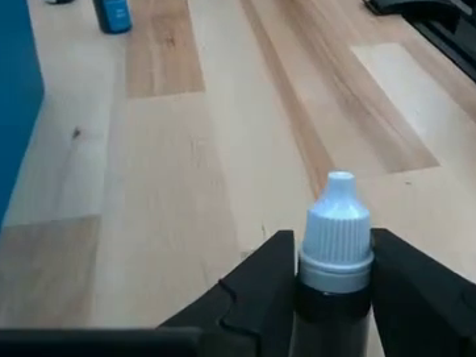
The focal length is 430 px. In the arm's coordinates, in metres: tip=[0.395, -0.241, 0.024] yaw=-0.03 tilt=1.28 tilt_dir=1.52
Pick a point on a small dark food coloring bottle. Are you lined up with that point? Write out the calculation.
Small dark food coloring bottle: pixel (330, 318)
Going straight down, the gripper lands at: (335, 251)
Gap right in the picture ≈ -0.002 m
Gap up in the picture ≈ -0.018 m
Picture right, in the arm's axes = (cos(yaw), sin(yaw)) = (cos(-0.03), sin(-0.03)) = (1.000, -0.030)
Picture up, in the arm's axes = (-sin(yaw), cos(yaw)) = (0.030, 1.000)
Move = gap right × picture right + gap up × picture up = -0.002 × (1.000, -0.030) + (-0.018) × (0.030, 1.000) = (-0.003, -0.018) m
New position = tip + move = (0.395, -0.241) + (-0.003, -0.018) = (0.392, -0.259) m
Length of the move = √((-0.003)² + (-0.018)²) = 0.018 m
Lined up (within 0.02 m)? 0.018 < 0.02, so yes
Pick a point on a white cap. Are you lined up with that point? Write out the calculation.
White cap: pixel (335, 220)
Going straight down, the gripper lands at: (335, 251)
Gap right in the picture ≈ -0.003 m
Gap up in the picture ≈ -0.007 m (as if seen from straight overhead; perspective puts the point's pixel above the landing spot)
Picture right, in the arm's axes = (cos(yaw), sin(yaw)) = (cos(-0.03), sin(-0.03)) = (1.000, -0.030)
Picture up, in the arm's axes = (-sin(yaw), cos(yaw)) = (0.030, 1.000)
Move = gap right × picture right + gap up × picture up = -0.003 × (1.000, -0.030) + (-0.007) × (0.030, 1.000) = (-0.003, -0.007) m
New position = tip + move = (0.395, -0.241) + (-0.003, -0.007) = (0.392, -0.248) m
Length of the move = √((-0.003)² + (-0.007)²) = 0.008 m
Lined up (within 0.02 m)? 0.008 < 0.02, so yes
